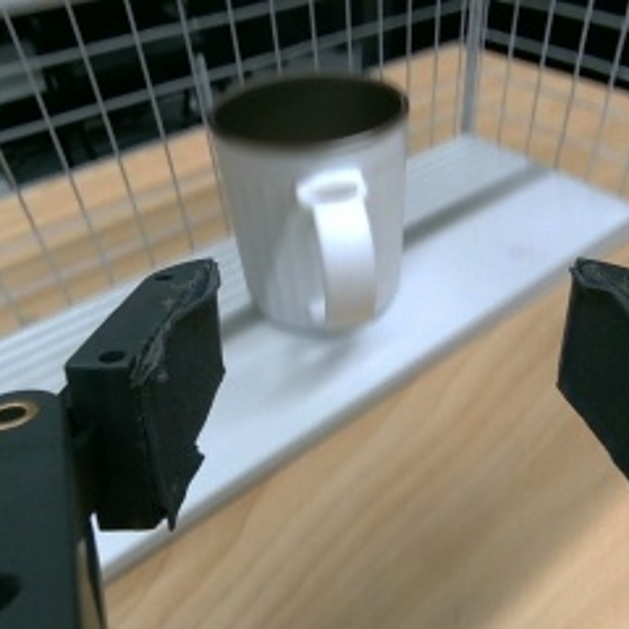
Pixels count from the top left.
estimated depth of the mug:
0.278 metres
the mug max extent:
0.120 metres
estimated width of the mug:
0.074 metres
